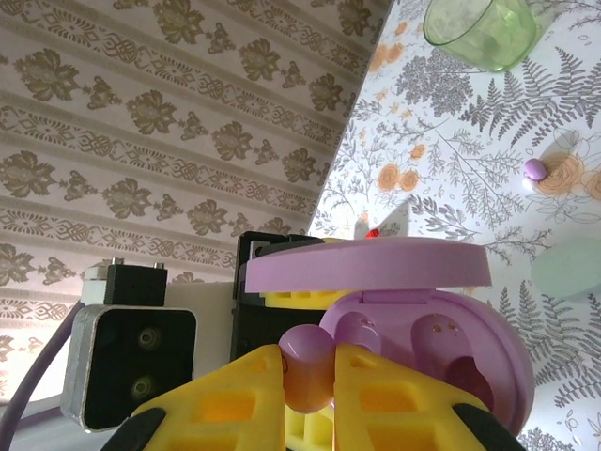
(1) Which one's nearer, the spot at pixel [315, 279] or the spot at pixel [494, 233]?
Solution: the spot at pixel [315, 279]
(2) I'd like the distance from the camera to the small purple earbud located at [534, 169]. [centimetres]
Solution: about 33.4 cm
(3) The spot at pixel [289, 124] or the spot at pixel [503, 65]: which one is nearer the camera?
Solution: the spot at pixel [503, 65]
